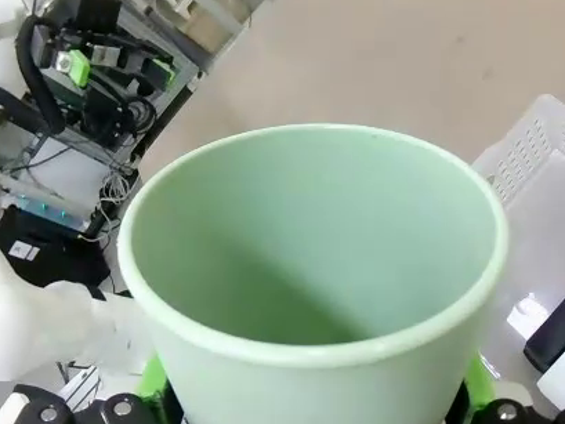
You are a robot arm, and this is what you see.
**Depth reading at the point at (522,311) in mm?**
391 mm

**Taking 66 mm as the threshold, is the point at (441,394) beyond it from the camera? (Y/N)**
Y

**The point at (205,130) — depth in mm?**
706 mm

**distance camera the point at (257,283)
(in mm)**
140 mm

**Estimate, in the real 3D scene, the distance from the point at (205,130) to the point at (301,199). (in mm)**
598 mm

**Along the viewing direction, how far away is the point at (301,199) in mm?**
131 mm

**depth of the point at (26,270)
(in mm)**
1827 mm

